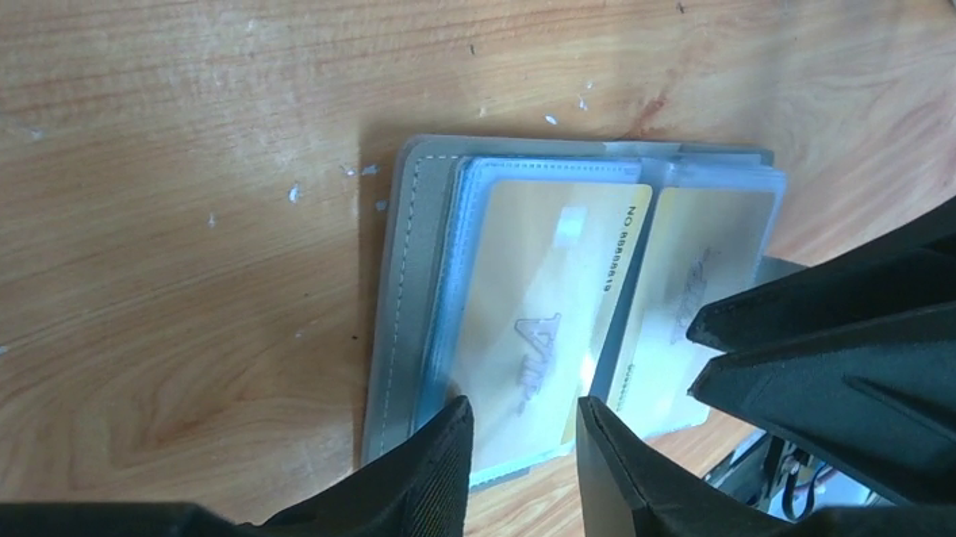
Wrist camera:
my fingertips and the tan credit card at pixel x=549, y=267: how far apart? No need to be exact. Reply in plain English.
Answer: Distance from the claw tips to the tan credit card at pixel x=549, y=267 is estimated at 35 millimetres.
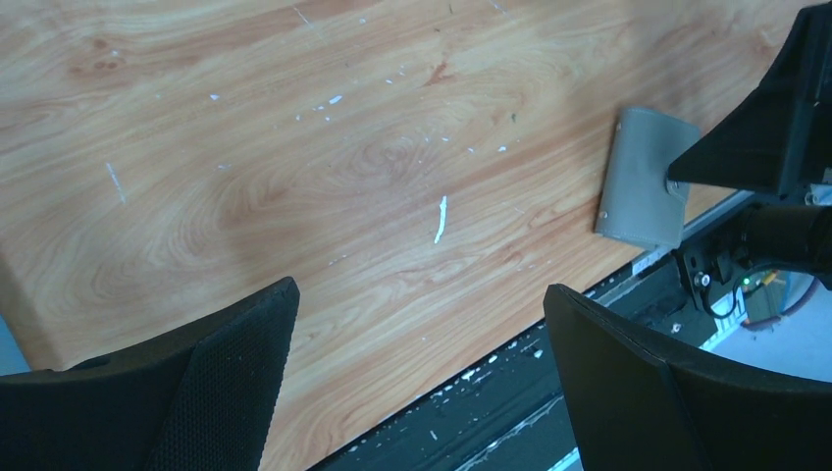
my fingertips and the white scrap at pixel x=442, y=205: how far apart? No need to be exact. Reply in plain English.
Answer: Distance from the claw tips to the white scrap at pixel x=442, y=205 is estimated at 160 millimetres.
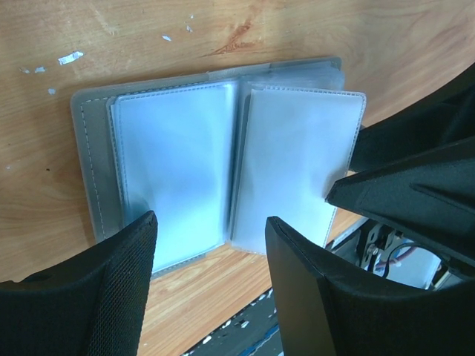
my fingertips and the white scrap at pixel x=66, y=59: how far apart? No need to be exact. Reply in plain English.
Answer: Distance from the claw tips to the white scrap at pixel x=66, y=59 is estimated at 88 millimetres.
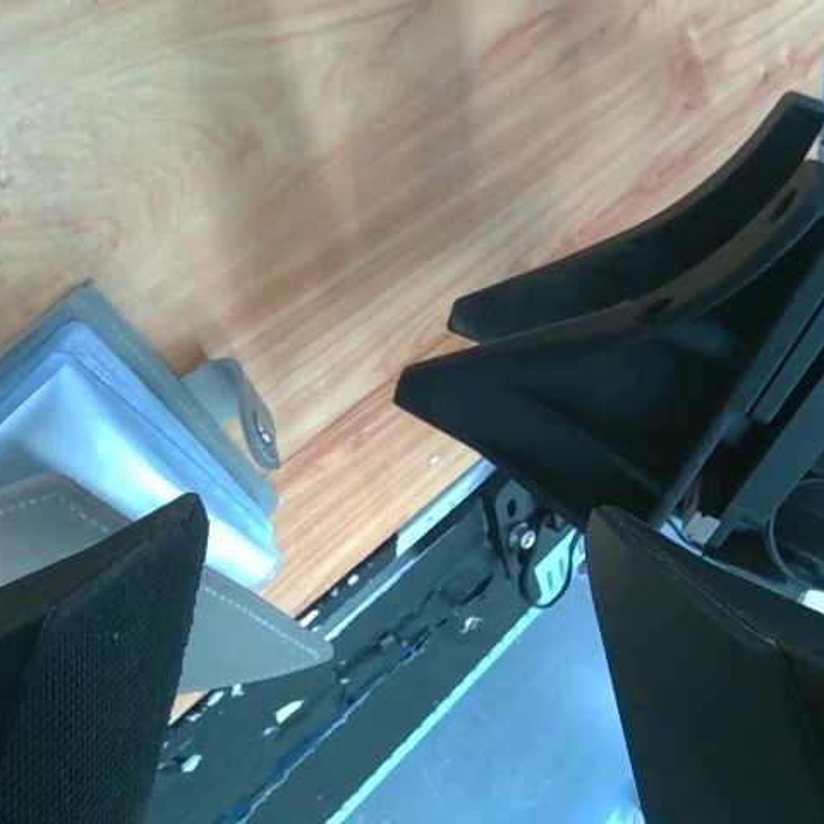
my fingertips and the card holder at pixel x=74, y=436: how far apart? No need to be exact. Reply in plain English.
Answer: Distance from the claw tips to the card holder is estimated at 92 millimetres.
